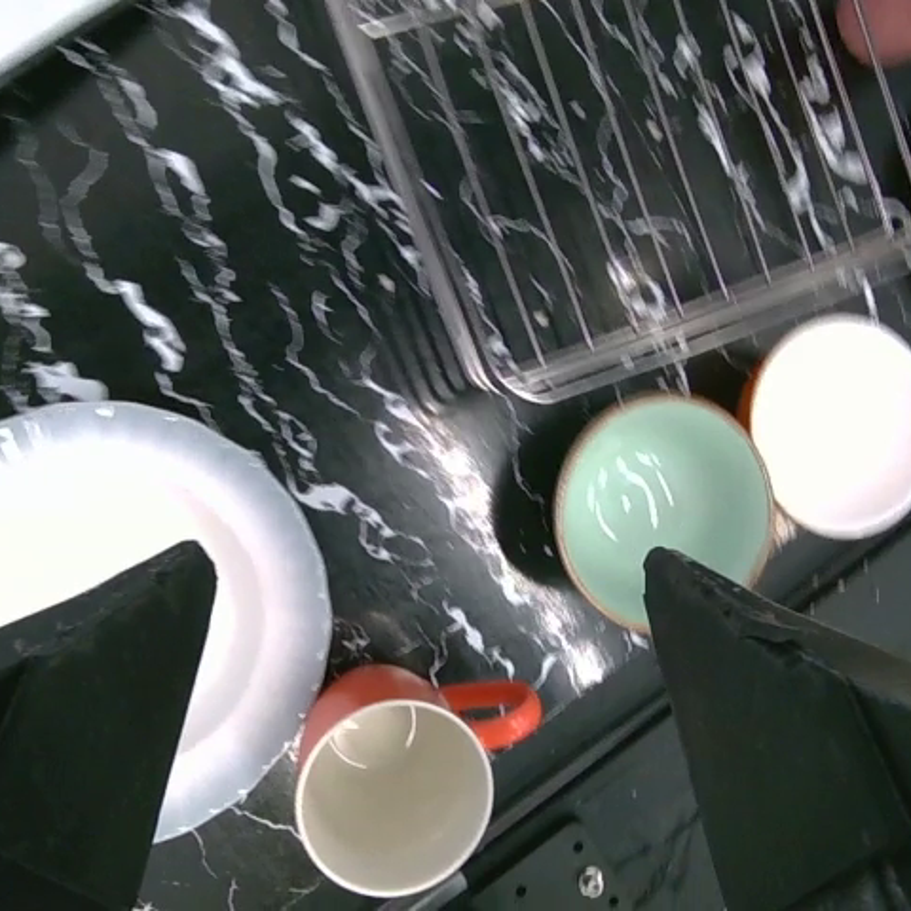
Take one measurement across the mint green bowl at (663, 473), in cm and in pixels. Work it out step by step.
True size ≈ 11.7 cm
Edge pixels: (560, 552), (760, 459)
Apparent size = √((760 − 560)² + (552 − 459)²) = 221 px
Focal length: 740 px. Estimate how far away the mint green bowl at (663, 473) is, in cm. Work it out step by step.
Depth = focal length × true size ÷ apparent size = 740 × 11.7 ÷ 221 = 39.2 cm
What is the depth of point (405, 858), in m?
0.318
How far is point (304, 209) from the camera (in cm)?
40.1
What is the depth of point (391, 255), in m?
0.410
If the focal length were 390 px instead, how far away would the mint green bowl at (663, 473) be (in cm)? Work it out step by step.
Depth = focal length × true size ÷ apparent size = 390 × 11.7 ÷ 221 = 20.6 cm
